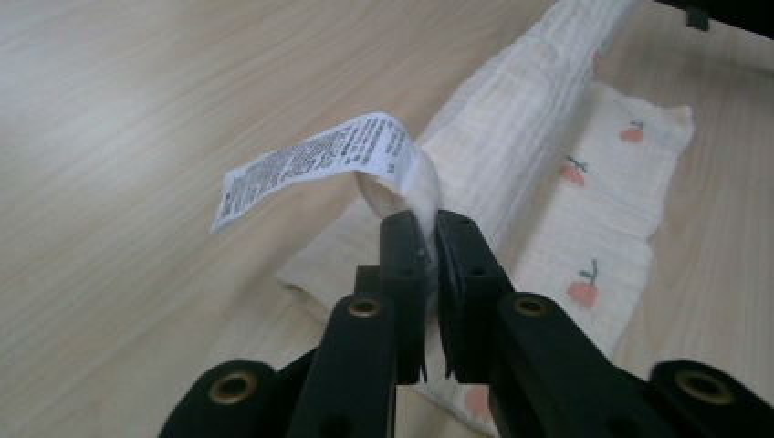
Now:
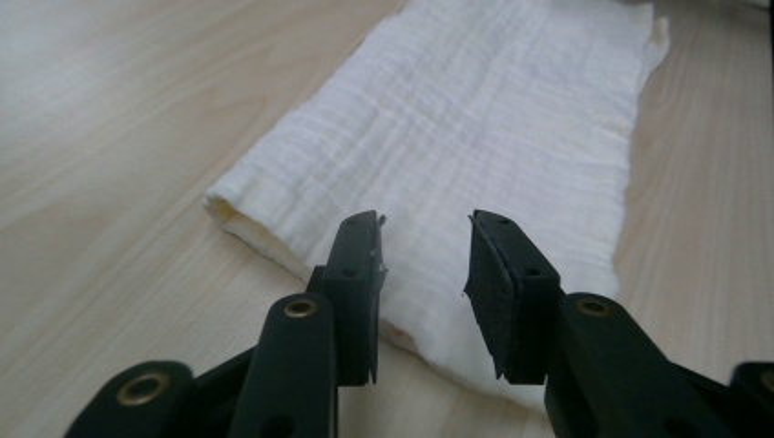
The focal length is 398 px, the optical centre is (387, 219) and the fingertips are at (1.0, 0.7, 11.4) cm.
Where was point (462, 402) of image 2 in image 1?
out of view
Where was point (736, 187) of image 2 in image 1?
[770, 268]
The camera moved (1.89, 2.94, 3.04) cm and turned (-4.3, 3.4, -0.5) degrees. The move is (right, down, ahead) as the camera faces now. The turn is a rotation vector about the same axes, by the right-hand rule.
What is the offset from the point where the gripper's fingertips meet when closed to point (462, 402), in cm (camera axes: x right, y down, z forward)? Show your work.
In image 1: out of view, so can't triangulate
Estimated depth ~ 12.6 cm
Right of the camera = (x - centre x) * depth / focal length = (462 - 387) * 12.6 / 398 = 2.4 cm
Down from the camera = (y - centre y) * depth / focal length = (402 - 219) * 12.6 / 398 = 5.8 cm
From the fingertips = (right, down, depth) - fingertips = (2.4, 5.8, 12.6) - (1.0, 0.7, 11.4) = (1.4, 5.1, 1.2) cm
Would closing now pinch that exact spot? no
